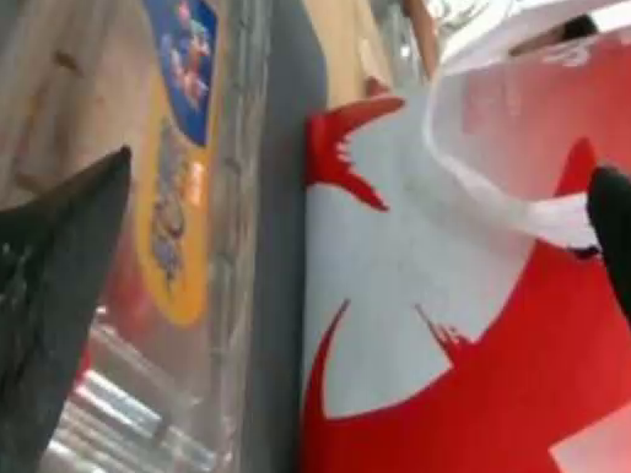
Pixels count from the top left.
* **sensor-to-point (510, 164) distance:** 31cm
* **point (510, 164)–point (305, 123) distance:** 19cm
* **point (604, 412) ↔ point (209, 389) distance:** 17cm
